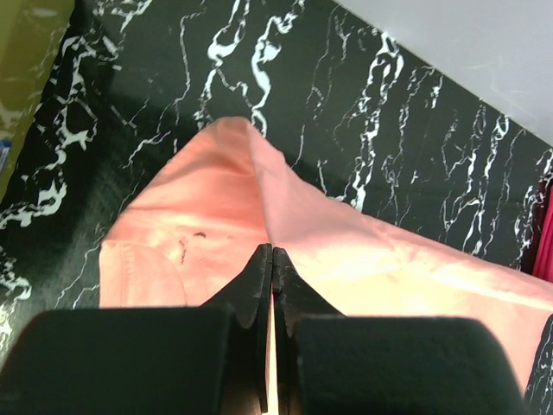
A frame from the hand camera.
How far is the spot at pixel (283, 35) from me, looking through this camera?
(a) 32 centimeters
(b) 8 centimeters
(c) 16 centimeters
a
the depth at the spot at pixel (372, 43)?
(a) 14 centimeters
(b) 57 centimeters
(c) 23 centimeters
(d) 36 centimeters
d
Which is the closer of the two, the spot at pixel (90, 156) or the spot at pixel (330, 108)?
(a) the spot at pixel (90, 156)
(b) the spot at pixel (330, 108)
a
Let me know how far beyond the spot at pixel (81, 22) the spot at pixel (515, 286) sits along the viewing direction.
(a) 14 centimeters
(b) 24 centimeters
b
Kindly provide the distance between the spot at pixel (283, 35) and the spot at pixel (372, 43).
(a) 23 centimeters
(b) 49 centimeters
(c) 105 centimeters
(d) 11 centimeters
d
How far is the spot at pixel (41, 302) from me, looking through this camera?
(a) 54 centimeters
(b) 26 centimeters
b
